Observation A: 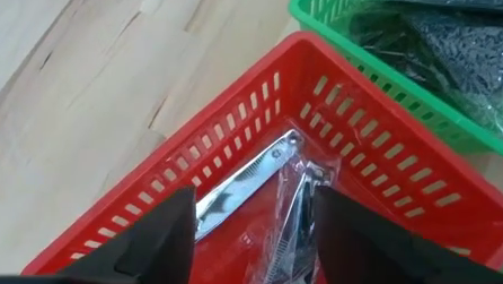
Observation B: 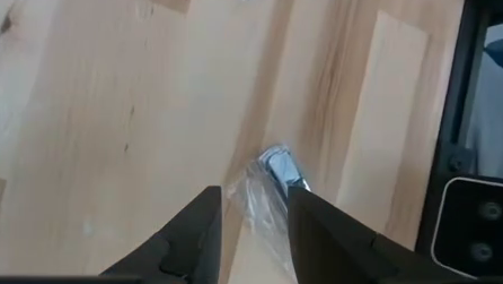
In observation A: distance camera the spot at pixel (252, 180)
18.6 cm, roughly.
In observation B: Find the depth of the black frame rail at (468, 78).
That's 20.4 cm.
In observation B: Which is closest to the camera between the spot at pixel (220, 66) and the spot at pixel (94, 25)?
Closer: the spot at pixel (94, 25)
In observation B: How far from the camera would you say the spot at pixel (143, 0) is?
12.9 cm.
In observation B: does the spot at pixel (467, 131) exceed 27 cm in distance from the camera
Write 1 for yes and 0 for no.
0
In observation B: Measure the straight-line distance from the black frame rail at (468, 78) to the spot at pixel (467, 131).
My estimate is 2.8 cm.
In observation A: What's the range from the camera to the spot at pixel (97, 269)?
Somewhere near 5.7 cm.
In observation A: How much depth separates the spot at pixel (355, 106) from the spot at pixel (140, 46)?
Close to 5.8 cm.
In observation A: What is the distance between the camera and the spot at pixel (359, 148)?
Looks like 17.6 cm.
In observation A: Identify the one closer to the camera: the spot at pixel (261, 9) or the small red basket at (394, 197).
the small red basket at (394, 197)
